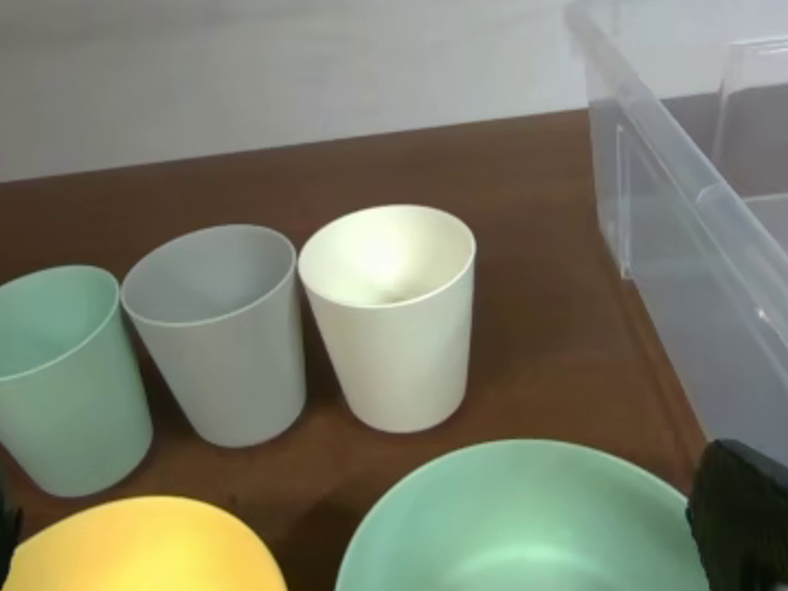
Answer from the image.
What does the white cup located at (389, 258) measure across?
6.4 cm.

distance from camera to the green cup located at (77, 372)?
28.0 cm.

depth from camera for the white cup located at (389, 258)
34.6 cm.

